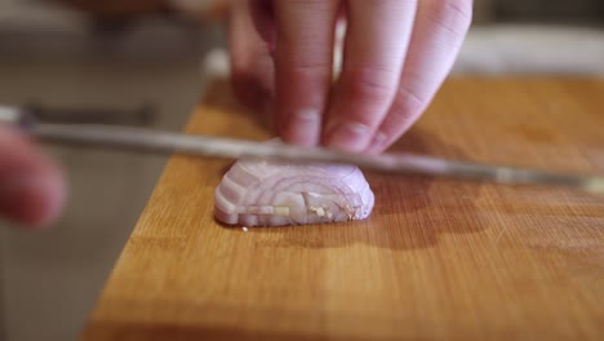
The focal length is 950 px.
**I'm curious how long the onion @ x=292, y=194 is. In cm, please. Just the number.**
4.6

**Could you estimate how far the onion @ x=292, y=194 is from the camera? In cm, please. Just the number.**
27.7

